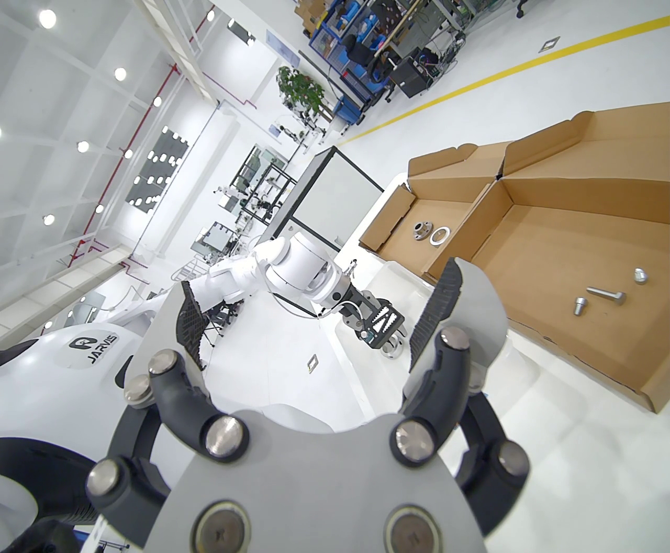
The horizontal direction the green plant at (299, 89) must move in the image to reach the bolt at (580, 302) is right.
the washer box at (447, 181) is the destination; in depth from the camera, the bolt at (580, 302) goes farther
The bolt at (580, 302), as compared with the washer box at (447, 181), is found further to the right in the image.
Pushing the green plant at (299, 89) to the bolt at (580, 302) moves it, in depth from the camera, closer
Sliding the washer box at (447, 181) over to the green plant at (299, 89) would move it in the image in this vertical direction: up.
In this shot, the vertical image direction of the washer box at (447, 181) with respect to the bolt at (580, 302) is up.
